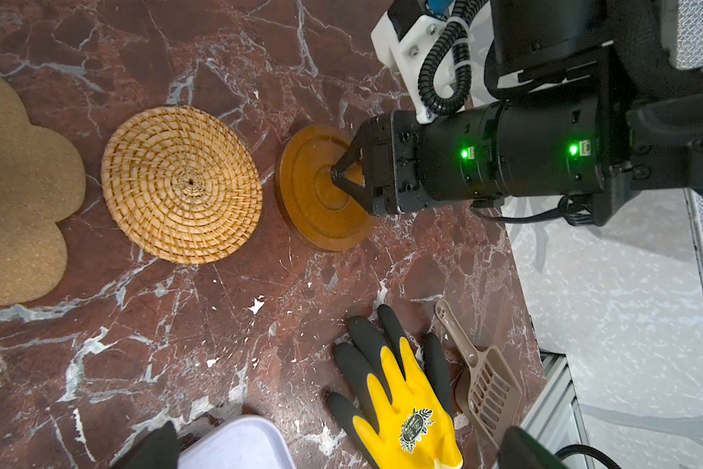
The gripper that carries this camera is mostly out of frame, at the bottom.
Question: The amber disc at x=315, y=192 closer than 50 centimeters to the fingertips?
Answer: Yes.

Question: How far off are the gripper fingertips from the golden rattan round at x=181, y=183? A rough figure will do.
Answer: Around 21 centimeters, I'd say.

